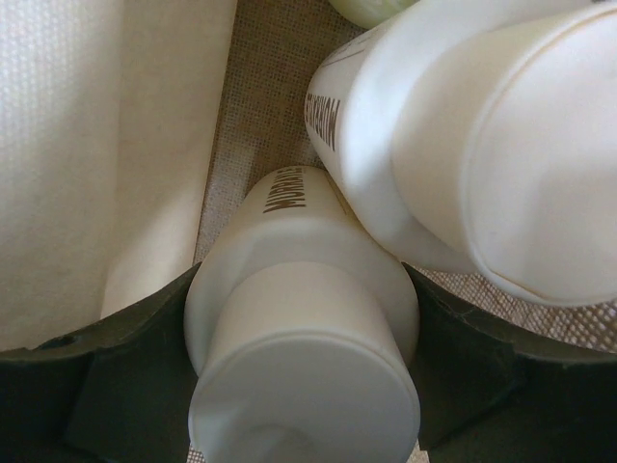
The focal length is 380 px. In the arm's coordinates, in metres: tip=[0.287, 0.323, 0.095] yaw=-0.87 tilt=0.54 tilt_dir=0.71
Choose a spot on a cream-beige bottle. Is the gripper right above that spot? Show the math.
Cream-beige bottle: at (299, 328)
Spot straight below the gripper: (303, 275)
Offset right in the image ≈ 0.000 m
Offset up in the image ≈ 0.023 m (measured in the arm's xy plane; from this camera angle, the point appears below the landing spot)
Image right, in the arm's axes = (cos(yaw), sin(yaw)) = (cos(-0.87), sin(-0.87)) = (0.645, -0.764)
Image up, in the arm's axes = (-sin(yaw), cos(yaw)) = (0.764, 0.645)
Move = offset right × image right + offset up × image up = 0.000 × (0.645, -0.764) + 0.023 × (0.764, 0.645) = (0.018, 0.015) m
Goal = tip + move = (0.287, 0.323) + (0.018, 0.015) = (0.305, 0.338) m
Distance to move = √(0.018² + 0.015²) = 0.023 m
Lined up (within 0.02 m)? 0.023 ≥ 0.02, so no
